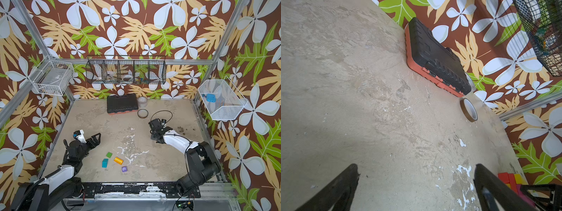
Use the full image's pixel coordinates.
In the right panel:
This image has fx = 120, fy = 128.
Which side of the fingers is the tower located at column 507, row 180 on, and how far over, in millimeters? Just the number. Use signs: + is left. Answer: -290
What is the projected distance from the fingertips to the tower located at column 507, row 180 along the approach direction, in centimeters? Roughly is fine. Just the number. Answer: 17
